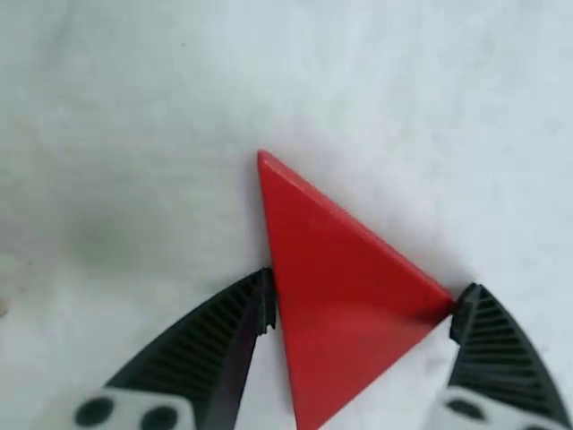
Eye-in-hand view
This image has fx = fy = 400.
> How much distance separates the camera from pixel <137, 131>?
102 millimetres
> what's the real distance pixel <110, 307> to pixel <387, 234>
86 millimetres
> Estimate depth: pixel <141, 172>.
106 millimetres
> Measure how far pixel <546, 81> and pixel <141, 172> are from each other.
100 millimetres
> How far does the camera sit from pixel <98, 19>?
92 millimetres
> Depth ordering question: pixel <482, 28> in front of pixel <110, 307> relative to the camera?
yes
